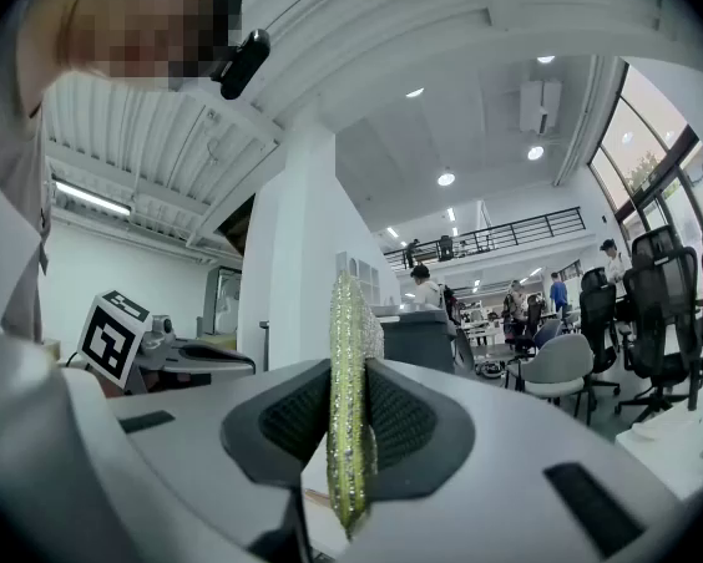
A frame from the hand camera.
Depth-wise, of the spot at pixel (233, 324) and the scrubber at (345, 325), the nearer is the scrubber at (345, 325).
From the look of it, the spot at pixel (423, 312) is 0.79 m from the camera.
The depth offset of the spot at pixel (471, 237) relative to the spot at pixel (213, 348) is 5.43 m.
The estimated depth of the spot at pixel (212, 319) from the camera is 1.91 m.
In camera coordinates, the spot at pixel (227, 371) has a depth of 0.17 m.
